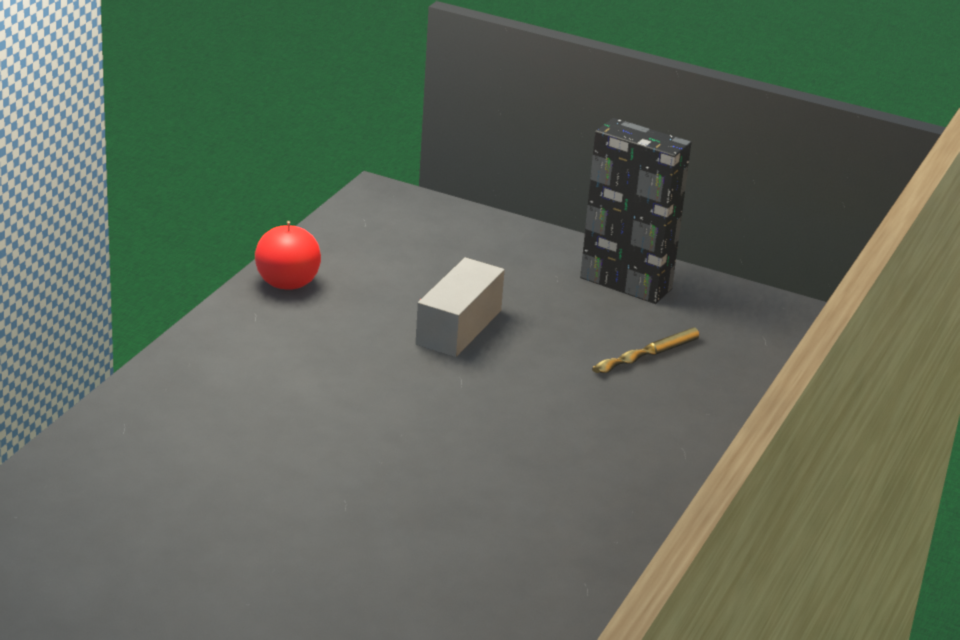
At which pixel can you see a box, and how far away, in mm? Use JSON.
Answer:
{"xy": [634, 209], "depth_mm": 1999}

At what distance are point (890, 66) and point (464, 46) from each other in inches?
110.44

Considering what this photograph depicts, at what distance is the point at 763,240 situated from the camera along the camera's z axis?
225.5 centimetres

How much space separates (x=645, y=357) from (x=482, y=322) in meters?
0.161

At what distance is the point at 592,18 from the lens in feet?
16.557

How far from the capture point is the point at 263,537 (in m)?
1.671

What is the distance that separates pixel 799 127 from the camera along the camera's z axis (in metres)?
2.173

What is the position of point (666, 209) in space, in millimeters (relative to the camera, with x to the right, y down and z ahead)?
(182, -108, 1979)

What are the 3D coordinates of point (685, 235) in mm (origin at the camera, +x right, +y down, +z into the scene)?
(233, -96, 2296)

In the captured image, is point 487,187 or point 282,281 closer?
point 282,281

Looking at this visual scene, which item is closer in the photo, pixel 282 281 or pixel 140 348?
pixel 282 281

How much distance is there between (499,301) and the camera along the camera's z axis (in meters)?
1.994

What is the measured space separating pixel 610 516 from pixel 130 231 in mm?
2413

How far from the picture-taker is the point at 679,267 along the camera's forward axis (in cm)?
210.3

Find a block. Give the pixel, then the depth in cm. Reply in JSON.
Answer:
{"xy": [459, 307], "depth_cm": 191.3}

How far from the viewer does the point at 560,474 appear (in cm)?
177.4

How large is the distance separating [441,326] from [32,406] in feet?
2.352

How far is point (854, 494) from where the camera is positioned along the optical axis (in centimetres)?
157.5

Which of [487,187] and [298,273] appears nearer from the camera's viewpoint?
[298,273]
